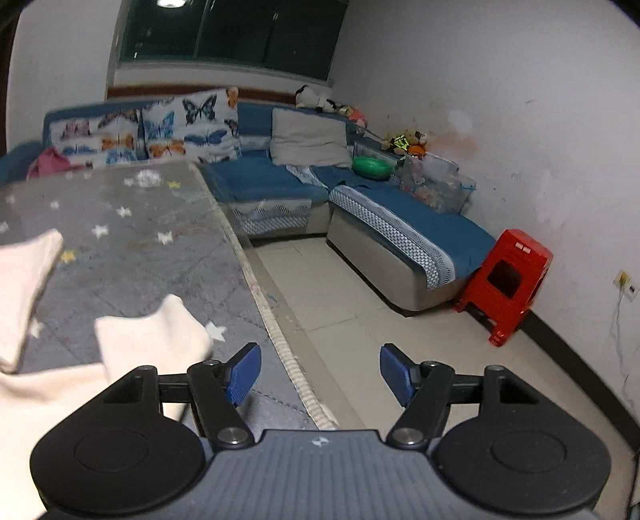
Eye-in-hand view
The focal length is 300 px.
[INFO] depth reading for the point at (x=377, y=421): 0.86 meters
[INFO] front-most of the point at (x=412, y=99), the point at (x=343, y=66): The point at (x=412, y=99)
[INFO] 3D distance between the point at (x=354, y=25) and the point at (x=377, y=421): 3.06 meters
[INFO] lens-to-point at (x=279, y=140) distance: 1.79 meters
